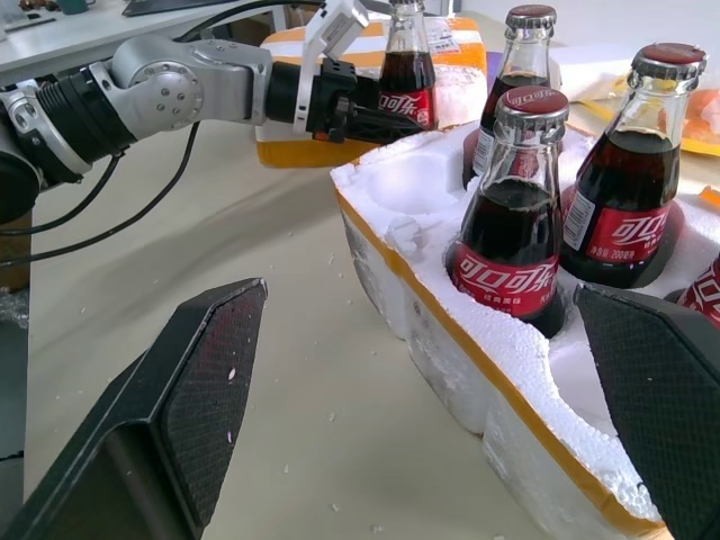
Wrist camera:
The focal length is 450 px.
closer one? the point at (690,335) / the point at (511,488)
Answer:
the point at (690,335)
In this image, is the point at (703,453) over 12 cm away from the camera? Yes or no?
Answer:
no
If I'm looking through this camera, how far away is the point at (618,385)? Report lengths in cm.
Answer:
approximately 8.5 cm
From where this photo was taken, how far away is the point at (312,421)? Report lengths in cm.
Answer:
approximately 27.5 cm
I'm trying to tell which is farther from the camera, the point at (390,515) or the point at (374,105).
Answer:
the point at (374,105)
